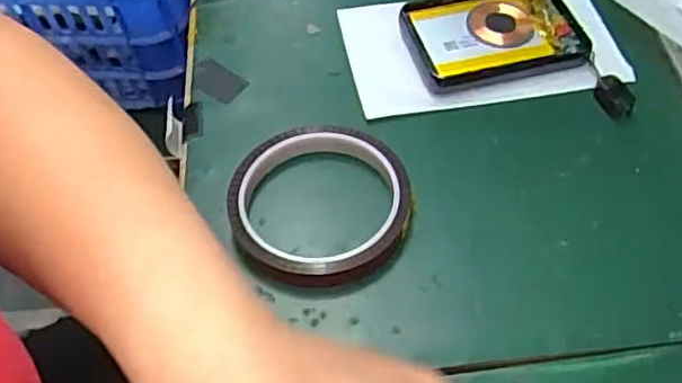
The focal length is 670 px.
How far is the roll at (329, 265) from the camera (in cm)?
34.8
